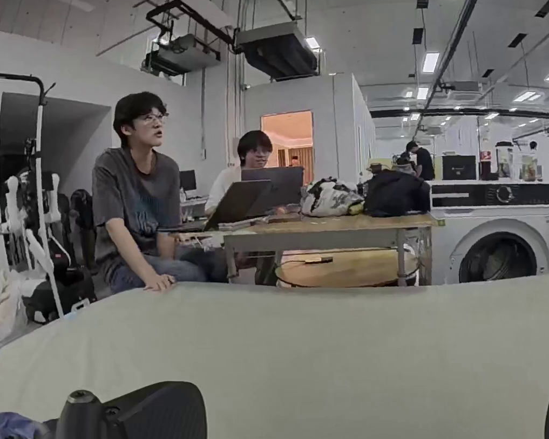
Between the point at (249, 32) and the point at (323, 1), how far is it?
(A) 2462 mm
(B) 3679 mm
-> (A)
If I drew a straight line from the point at (361, 13) to the point at (476, 230), how long would it be?
(A) 4253 mm
(B) 2460 mm
(C) 7352 mm
-> (C)
how far is it the point at (135, 249) to the point at (517, 405)
(A) 2102 mm
(B) 712 mm
(C) 3611 mm
(D) 1223 mm
-> (D)
For this image, determine the depth of the point at (476, 230).
(A) 960 mm
(B) 1574 mm
-> (A)
